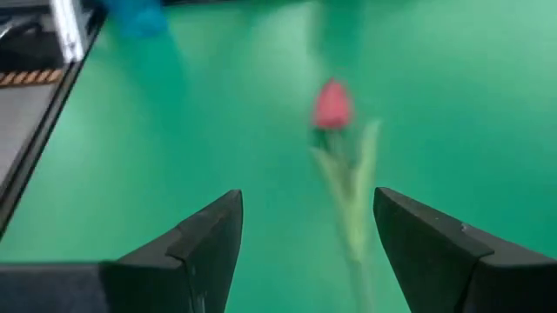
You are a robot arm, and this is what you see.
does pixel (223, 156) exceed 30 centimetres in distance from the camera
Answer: nope
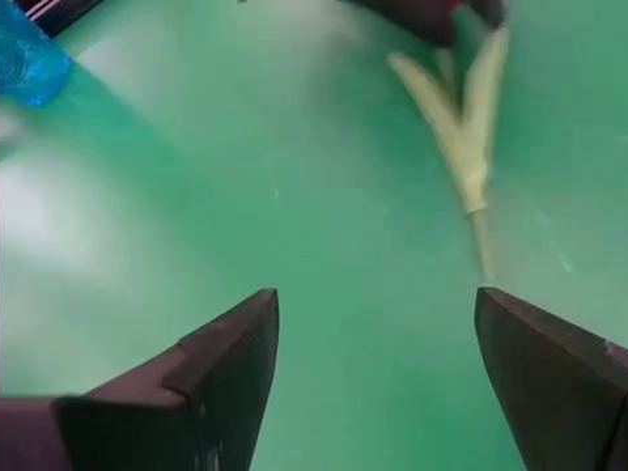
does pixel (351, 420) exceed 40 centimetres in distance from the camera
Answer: nope
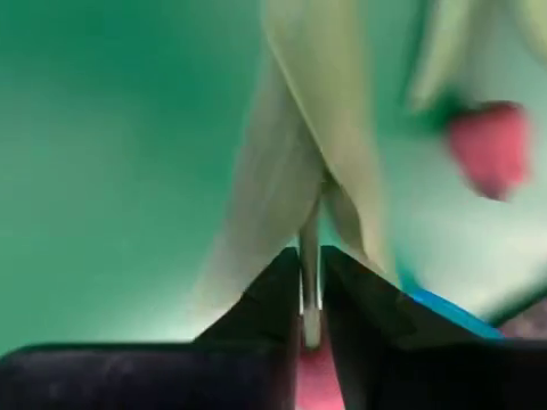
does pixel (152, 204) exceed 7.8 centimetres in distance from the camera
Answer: yep
